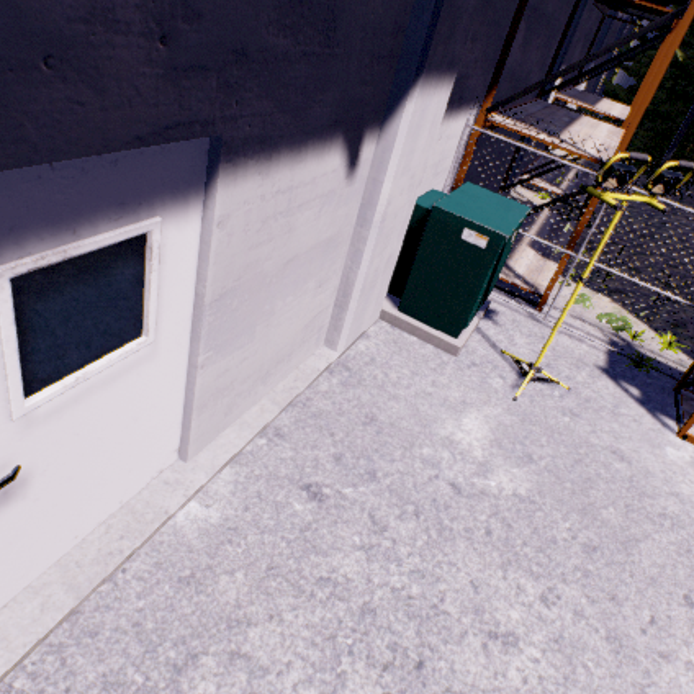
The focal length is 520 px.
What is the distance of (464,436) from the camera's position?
200 inches

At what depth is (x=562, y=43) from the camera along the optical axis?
944 cm

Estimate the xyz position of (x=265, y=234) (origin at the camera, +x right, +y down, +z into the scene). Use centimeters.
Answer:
(-53, -75, 347)

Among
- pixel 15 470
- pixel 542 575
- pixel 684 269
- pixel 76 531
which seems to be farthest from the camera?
pixel 684 269

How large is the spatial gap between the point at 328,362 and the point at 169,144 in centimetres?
322

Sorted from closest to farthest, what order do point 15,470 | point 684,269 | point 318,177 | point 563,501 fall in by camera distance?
point 15,470 → point 318,177 → point 563,501 → point 684,269

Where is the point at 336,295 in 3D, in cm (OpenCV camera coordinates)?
(-9, -53, 524)

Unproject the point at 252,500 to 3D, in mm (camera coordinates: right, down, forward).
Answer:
(-681, 1114, 4044)

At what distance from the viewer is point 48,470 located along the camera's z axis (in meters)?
2.89

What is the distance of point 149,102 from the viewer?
214 centimetres

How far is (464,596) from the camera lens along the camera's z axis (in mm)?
3797

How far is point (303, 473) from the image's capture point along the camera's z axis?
4.33 m

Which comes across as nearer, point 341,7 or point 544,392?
point 341,7

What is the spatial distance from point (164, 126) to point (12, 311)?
38.5 inches

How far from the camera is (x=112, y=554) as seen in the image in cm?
347

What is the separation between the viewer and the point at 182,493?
390cm

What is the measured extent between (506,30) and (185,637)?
22.9 feet

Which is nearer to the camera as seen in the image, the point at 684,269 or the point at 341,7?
the point at 341,7

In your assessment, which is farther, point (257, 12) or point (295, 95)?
point (295, 95)

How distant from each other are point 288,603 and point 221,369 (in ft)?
5.25

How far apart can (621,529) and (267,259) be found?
382 centimetres

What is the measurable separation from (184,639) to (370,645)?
1112 millimetres

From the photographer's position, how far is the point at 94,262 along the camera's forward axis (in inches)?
96.9
